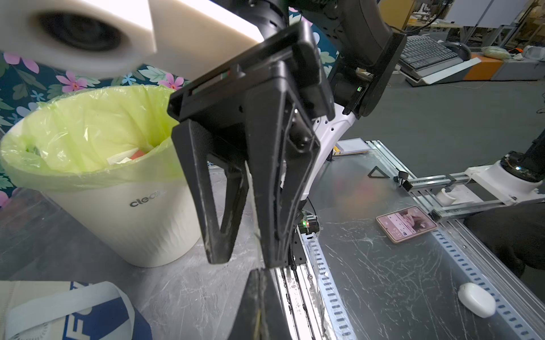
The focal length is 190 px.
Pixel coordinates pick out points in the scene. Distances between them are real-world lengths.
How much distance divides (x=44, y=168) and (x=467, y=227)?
39.12 inches

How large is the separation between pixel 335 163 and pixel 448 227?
38.0 centimetres

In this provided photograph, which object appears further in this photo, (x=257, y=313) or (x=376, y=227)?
(x=376, y=227)

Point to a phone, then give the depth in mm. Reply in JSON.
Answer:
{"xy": [407, 223], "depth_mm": 567}

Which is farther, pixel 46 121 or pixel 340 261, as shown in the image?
pixel 340 261

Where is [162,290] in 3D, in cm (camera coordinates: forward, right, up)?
(41.3, -21.8, -24.3)

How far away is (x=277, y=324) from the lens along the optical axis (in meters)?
0.062

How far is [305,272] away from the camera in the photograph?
17.91 inches

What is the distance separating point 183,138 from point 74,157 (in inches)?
15.91

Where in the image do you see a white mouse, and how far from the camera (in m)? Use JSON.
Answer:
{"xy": [477, 300], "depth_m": 0.410}

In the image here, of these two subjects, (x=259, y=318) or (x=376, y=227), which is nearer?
(x=259, y=318)

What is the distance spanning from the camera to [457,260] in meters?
0.500

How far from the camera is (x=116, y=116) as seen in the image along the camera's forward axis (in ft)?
1.378

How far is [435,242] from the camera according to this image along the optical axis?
534 mm

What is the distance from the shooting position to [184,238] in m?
0.434

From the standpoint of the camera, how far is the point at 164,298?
0.404m

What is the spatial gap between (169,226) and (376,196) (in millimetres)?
629

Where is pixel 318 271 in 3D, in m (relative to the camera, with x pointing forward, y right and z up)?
(0.459, 0.134, -0.227)

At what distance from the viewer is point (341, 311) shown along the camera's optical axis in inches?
15.94
